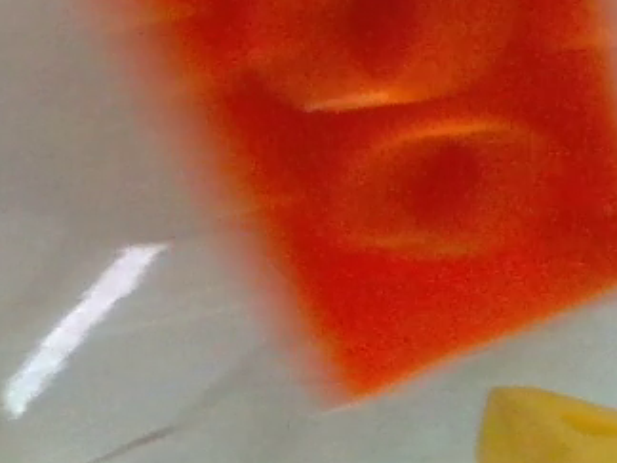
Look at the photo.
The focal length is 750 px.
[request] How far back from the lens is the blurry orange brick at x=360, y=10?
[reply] The blurry orange brick at x=360, y=10 sits about 68 mm away.
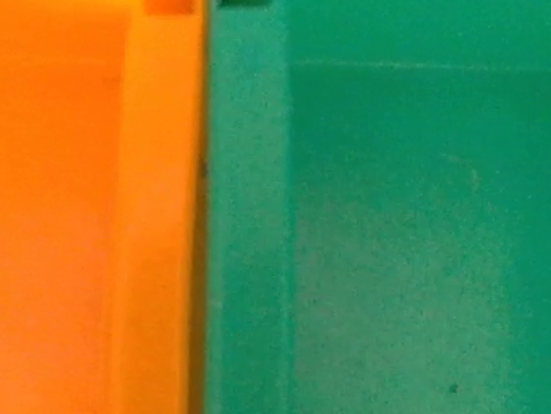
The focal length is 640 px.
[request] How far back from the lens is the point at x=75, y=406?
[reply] The point at x=75, y=406 sits about 140 mm away.
